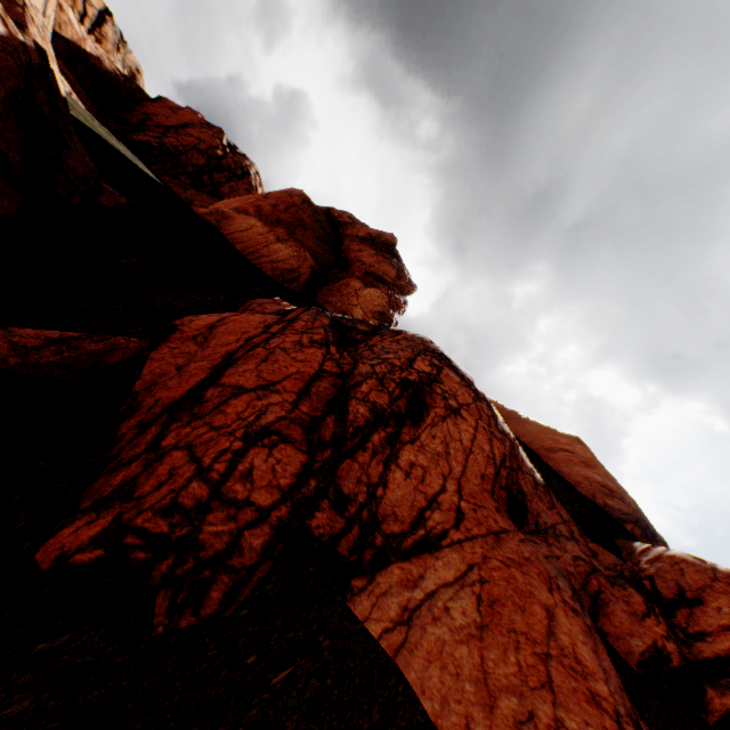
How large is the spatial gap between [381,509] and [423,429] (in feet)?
3.79

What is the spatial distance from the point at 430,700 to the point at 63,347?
6041mm

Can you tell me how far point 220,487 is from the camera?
339 centimetres

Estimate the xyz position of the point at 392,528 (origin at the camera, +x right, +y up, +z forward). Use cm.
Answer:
(30, -177, 395)

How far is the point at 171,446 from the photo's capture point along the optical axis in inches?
153

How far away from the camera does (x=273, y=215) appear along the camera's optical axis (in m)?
19.6

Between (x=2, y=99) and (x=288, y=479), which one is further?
(x=2, y=99)

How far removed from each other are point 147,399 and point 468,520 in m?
4.37

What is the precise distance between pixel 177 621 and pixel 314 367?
9.42ft

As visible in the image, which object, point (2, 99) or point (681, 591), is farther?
point (2, 99)

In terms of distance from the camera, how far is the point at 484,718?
2.86 meters

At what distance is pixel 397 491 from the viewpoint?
411cm

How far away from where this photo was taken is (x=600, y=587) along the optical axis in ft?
14.4

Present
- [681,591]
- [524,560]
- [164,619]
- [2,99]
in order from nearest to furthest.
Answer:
1. [164,619]
2. [524,560]
3. [681,591]
4. [2,99]

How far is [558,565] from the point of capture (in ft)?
14.0

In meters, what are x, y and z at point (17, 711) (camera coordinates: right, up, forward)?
(-2.15, -2.14, 2.26)

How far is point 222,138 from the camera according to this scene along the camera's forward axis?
35469 mm

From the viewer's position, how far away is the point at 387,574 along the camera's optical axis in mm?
3598

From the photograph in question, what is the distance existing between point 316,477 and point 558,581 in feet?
9.47

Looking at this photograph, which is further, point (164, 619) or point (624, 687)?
point (624, 687)

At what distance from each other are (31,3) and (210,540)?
2078 cm

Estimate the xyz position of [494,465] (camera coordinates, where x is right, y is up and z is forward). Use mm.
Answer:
(1706, -1330, 4809)

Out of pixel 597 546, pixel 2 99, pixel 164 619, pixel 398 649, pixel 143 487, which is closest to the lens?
pixel 164 619
